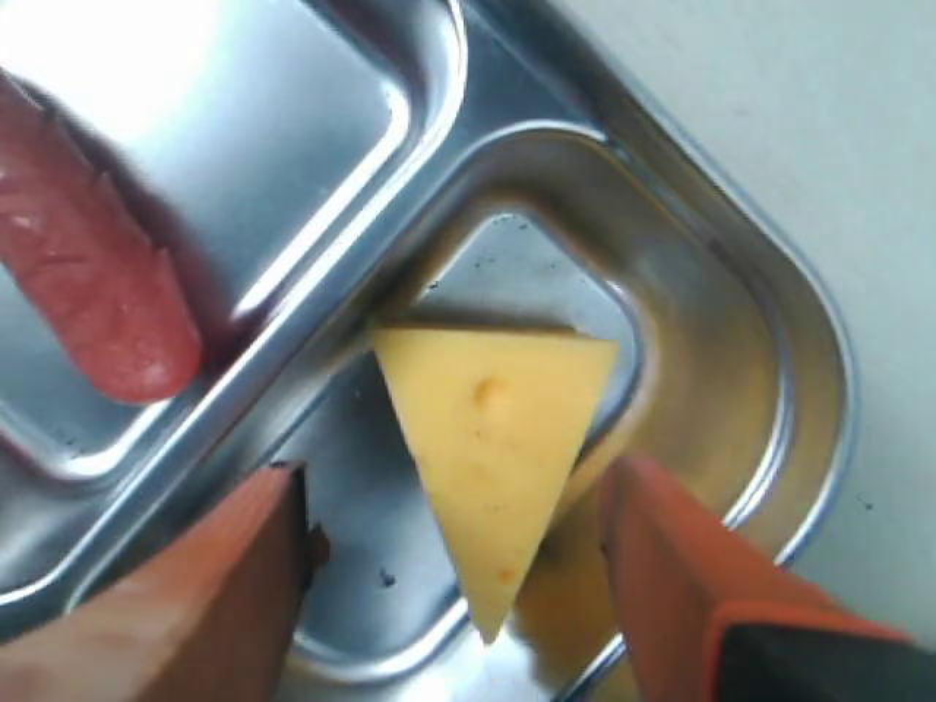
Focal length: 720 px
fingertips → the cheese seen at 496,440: 3.3 centimeters
